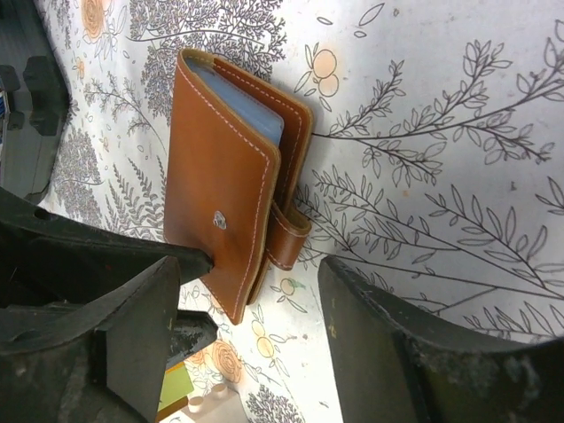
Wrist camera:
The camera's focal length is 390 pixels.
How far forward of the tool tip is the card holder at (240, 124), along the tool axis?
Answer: The card holder at (240, 124) is 2.4 cm ahead.
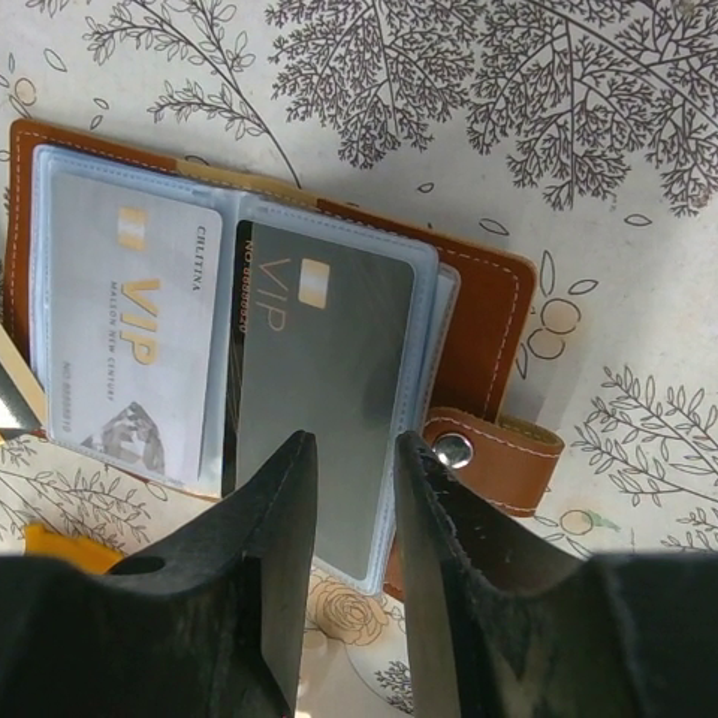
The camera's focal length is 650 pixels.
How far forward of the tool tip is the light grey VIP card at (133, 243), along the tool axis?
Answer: The light grey VIP card at (133, 243) is 5.8 cm ahead.
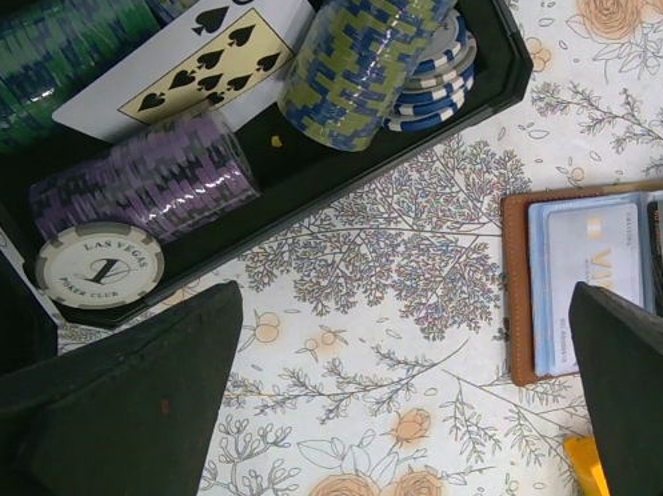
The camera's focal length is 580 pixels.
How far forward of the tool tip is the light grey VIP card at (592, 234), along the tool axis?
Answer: The light grey VIP card at (592, 234) is 11.4 cm ahead.
